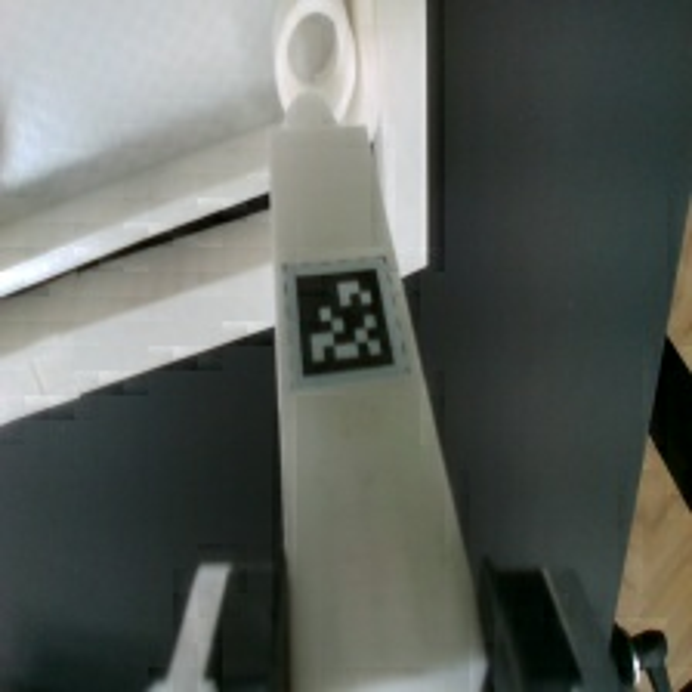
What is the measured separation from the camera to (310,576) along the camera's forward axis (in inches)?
3.03

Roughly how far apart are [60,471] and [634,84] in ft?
1.147

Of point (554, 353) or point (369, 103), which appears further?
point (554, 353)

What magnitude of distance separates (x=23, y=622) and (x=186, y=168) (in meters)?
0.225

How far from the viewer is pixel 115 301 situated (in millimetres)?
232

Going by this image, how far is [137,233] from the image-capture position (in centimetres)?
22.2

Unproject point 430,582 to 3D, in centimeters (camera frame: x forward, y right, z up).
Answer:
(7.8, 1.3, -2.2)

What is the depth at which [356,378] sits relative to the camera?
0.305 ft

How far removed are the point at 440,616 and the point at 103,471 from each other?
0.272m

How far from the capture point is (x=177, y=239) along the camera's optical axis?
0.792 feet

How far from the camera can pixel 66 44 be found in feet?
0.679

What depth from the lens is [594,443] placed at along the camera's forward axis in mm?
367

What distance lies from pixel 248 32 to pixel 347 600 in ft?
0.592

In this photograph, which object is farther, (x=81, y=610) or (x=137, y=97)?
(x=81, y=610)

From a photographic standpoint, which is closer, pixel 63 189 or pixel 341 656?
pixel 341 656

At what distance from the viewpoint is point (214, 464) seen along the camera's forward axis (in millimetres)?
307

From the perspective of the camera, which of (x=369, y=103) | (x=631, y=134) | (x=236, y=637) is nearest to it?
(x=236, y=637)

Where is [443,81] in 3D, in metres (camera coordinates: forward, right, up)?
(0.249, 0.047, 0.074)

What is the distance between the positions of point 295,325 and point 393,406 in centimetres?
2.2

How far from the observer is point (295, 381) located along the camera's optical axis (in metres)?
0.092

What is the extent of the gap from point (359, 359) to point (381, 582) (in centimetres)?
2.7

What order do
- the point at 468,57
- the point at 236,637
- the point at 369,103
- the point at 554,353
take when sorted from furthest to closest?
the point at 554,353 → the point at 468,57 → the point at 369,103 → the point at 236,637

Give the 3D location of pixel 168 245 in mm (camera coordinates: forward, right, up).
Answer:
(240, -90, 26)
